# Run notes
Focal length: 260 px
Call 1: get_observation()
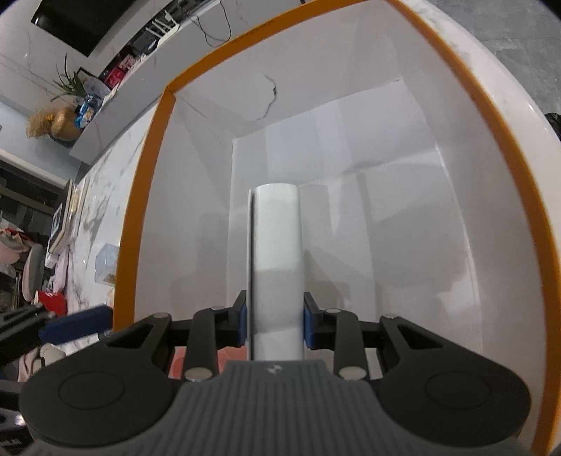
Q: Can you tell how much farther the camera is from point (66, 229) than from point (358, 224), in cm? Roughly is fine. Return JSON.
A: {"estimate_cm": 39}
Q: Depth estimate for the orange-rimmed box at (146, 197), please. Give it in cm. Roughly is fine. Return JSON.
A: {"estimate_cm": 21}
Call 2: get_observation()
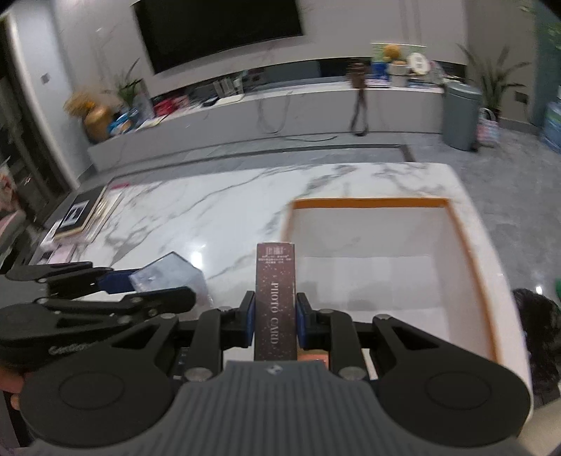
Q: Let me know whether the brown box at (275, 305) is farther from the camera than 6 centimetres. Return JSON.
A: {"estimate": true}
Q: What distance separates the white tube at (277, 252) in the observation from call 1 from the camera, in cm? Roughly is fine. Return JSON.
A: {"estimate_cm": 13}
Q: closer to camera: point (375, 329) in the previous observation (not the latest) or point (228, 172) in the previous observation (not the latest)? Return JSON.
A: {"estimate": "point (375, 329) in the previous observation (not the latest)"}
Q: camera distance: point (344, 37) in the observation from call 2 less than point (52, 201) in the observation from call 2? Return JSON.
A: {"estimate": true}
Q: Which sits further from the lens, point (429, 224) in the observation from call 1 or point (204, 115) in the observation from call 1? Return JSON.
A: {"estimate": "point (204, 115) in the observation from call 1"}
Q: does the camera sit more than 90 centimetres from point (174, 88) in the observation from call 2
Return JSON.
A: {"estimate": true}
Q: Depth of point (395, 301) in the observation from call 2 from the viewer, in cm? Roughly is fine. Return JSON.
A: {"estimate_cm": 33}
